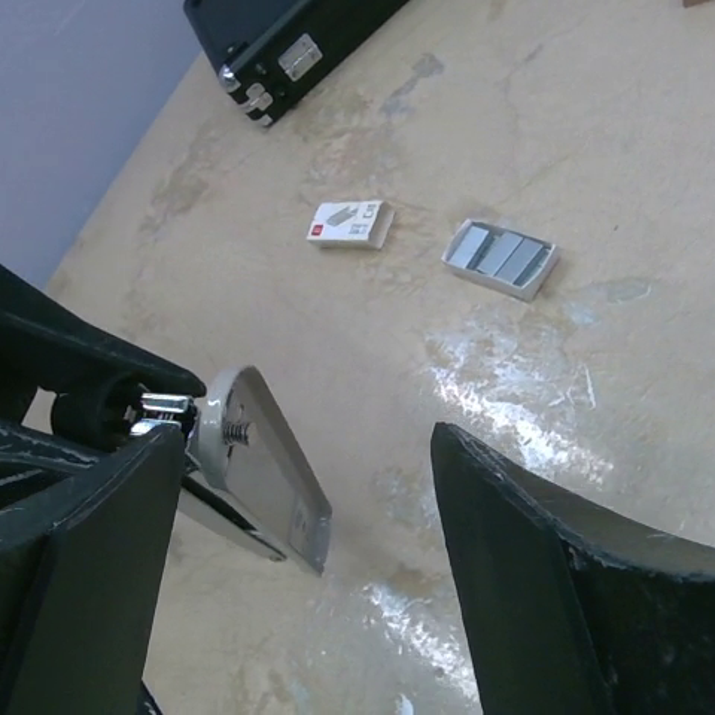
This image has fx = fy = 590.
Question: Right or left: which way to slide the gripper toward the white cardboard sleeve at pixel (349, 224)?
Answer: right

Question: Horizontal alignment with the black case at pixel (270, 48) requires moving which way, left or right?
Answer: left

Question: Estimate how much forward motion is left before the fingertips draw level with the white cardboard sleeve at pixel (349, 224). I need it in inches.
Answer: ~9.3 in

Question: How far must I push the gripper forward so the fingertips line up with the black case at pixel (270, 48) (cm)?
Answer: ~41.1 cm

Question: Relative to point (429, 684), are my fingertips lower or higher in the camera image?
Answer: higher

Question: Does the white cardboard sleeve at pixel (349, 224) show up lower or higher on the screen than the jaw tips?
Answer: higher

